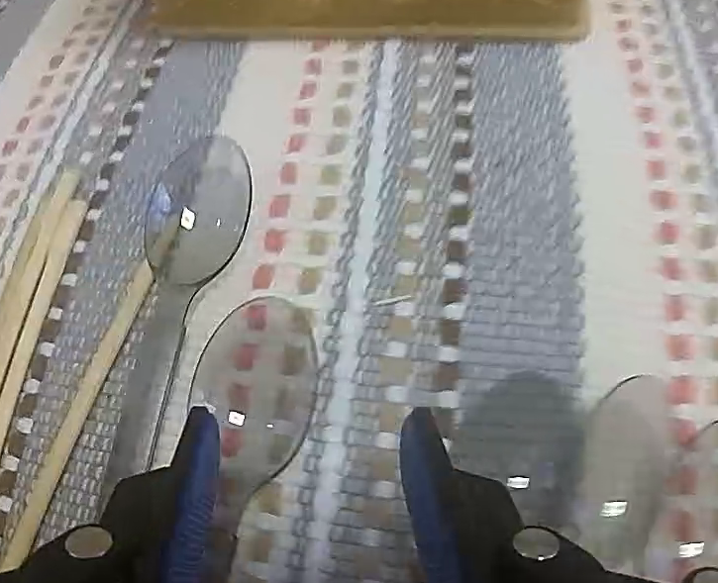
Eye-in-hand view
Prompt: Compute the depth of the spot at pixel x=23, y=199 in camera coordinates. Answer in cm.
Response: Around 20.6 cm.

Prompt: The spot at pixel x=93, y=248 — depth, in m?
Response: 0.192 m or so.

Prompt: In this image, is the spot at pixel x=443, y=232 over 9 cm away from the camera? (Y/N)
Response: Y

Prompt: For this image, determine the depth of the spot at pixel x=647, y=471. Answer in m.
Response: The camera is 0.145 m from the spot at pixel x=647, y=471.

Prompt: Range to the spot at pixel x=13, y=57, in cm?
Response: Roughly 24.9 cm from the viewpoint.

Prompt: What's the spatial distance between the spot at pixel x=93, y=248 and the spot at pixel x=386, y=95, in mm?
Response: About 115 mm, straight-line.

